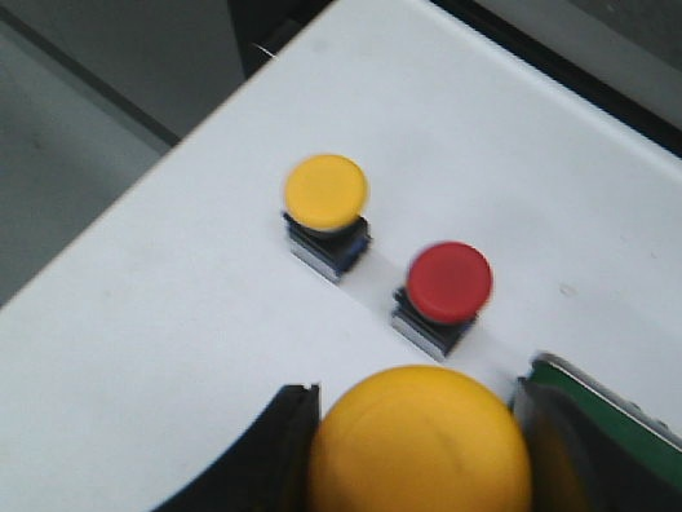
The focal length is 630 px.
In a horizontally flipped print of this photo, which half, left or right, should you tell a friend to check for the red button at (448, 277)?
A. right B. left
Answer: B
If this photo were mirrored horizontally, would the red button at (448, 277) appear to the left or right of the yellow button at (326, 190)?
A. right B. left
Answer: B
If the picture were flipped upside down, would the yellow button at (326, 190) be above the red button at (448, 277)?
A. no B. yes
Answer: A
